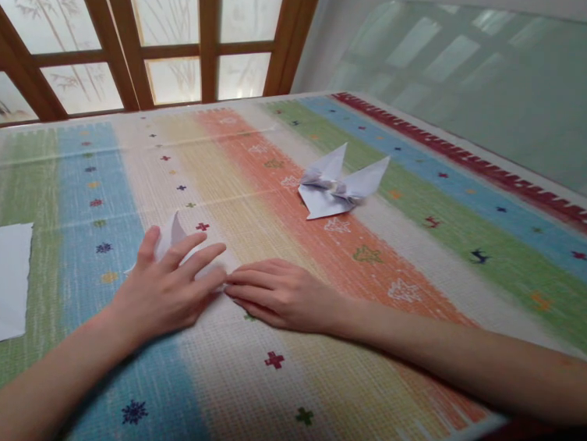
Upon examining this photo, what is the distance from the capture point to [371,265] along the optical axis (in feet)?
1.243

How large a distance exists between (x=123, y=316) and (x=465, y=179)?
65.1cm

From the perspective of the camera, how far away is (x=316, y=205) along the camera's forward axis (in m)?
0.429

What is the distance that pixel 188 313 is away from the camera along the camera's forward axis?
0.212 metres

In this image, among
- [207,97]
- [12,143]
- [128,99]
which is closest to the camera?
[12,143]

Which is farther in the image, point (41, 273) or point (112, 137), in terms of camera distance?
point (112, 137)

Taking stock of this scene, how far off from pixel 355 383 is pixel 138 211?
390mm

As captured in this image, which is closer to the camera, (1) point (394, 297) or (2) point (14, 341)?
(2) point (14, 341)

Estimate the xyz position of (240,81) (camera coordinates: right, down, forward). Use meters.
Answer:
(-0.408, -1.379, 1.897)

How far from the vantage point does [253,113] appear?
65.4 centimetres

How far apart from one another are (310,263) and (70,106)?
217.0cm

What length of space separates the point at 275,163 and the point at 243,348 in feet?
1.382

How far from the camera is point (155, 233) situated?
8.27 inches

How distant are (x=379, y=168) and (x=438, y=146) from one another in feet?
1.081

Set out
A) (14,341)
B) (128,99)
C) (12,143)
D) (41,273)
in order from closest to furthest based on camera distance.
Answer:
(14,341) → (41,273) → (12,143) → (128,99)

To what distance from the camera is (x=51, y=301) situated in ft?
0.675

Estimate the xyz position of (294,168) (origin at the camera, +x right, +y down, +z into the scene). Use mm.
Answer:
(-5, -131, 506)

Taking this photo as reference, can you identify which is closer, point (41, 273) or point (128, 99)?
point (41, 273)

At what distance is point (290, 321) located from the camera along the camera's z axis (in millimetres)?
247

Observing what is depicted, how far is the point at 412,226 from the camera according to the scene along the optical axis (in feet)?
1.500

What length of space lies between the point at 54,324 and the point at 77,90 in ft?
6.808

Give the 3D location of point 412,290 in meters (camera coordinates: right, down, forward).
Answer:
(0.141, 0.121, 0.367)

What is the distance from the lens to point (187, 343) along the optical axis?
228 millimetres
